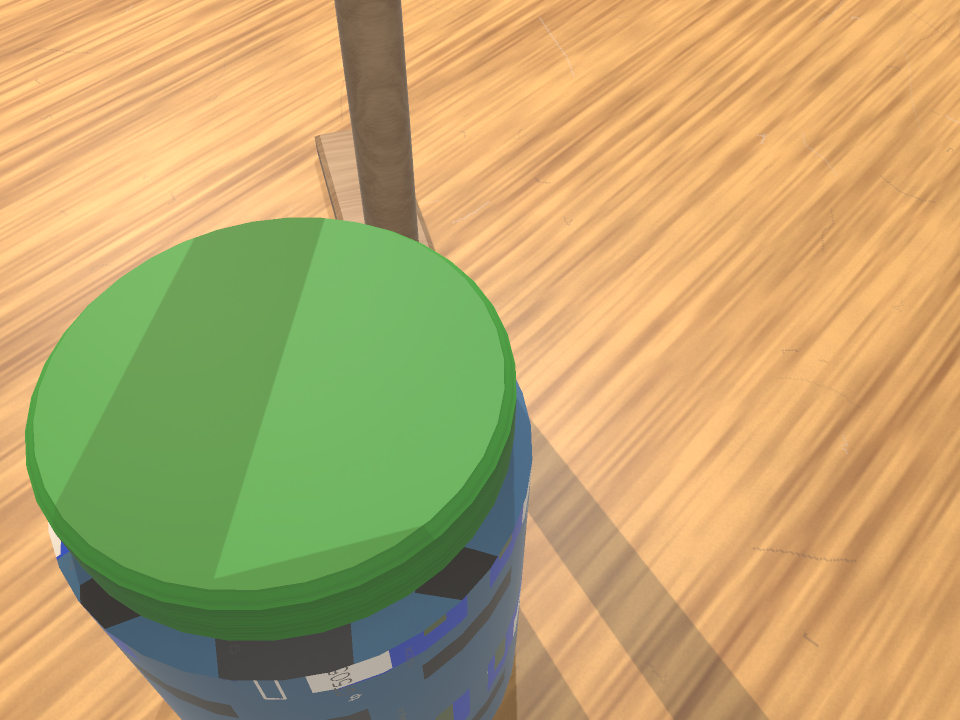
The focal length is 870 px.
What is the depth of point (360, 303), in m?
0.150
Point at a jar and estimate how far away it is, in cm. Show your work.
Location: (292, 475)
Edge pixels: (27, 469), (531, 469)
Apparent size = 531 - 27 = 504 px
True size ≈ 8.0 cm
Depth = focal length * true size / apparent size = 870 * 8.0 / 504 = 13.8 cm
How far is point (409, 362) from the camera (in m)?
0.142
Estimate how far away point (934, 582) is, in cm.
23.9
